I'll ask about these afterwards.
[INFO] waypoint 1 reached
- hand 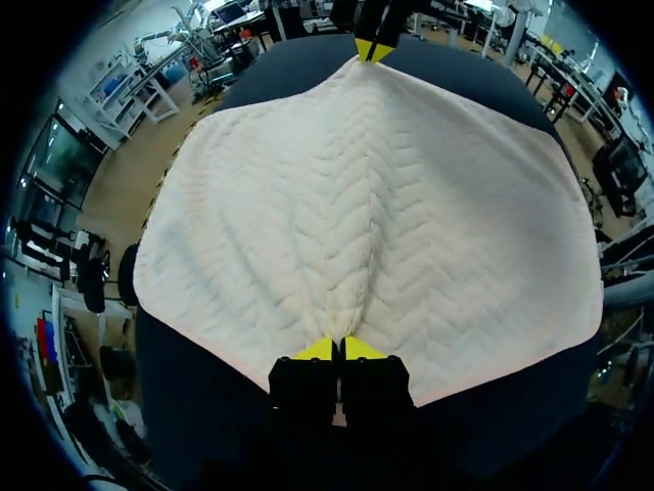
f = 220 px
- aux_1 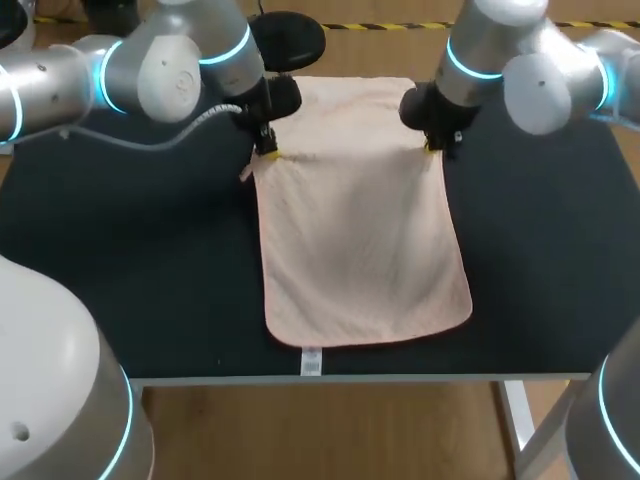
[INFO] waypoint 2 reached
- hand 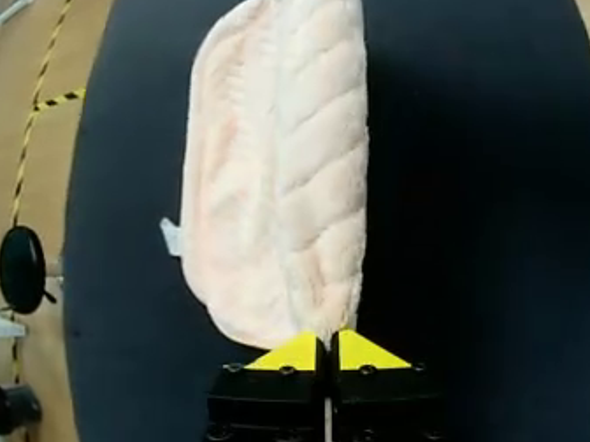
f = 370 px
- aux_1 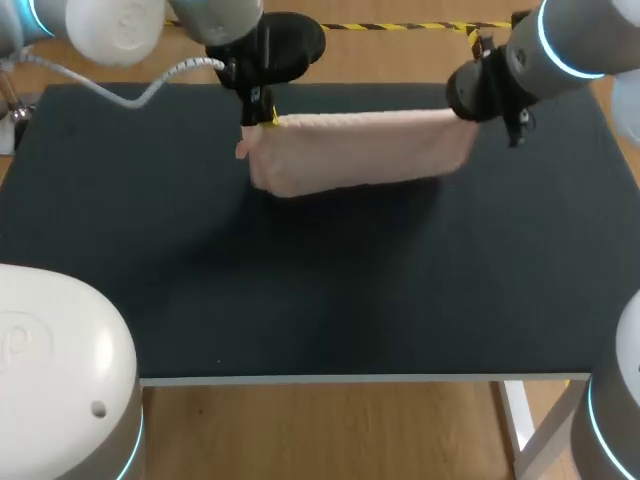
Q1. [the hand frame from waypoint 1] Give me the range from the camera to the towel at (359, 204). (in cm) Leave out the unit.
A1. 16.0

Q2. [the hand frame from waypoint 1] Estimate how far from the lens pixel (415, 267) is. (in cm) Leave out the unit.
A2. 15.3

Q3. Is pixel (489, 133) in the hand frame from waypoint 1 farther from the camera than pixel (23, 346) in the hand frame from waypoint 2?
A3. No.

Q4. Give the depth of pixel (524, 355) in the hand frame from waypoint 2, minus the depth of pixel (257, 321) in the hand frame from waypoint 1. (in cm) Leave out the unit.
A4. 11.4

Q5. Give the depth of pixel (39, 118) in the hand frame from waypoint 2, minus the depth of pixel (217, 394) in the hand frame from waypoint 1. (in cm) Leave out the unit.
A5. 132.8

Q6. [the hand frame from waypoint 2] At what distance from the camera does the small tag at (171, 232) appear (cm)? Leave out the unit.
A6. 38.5

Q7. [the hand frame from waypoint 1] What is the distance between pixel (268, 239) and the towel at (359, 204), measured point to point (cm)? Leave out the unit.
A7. 8.6

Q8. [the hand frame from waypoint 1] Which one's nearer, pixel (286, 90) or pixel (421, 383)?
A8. pixel (421, 383)

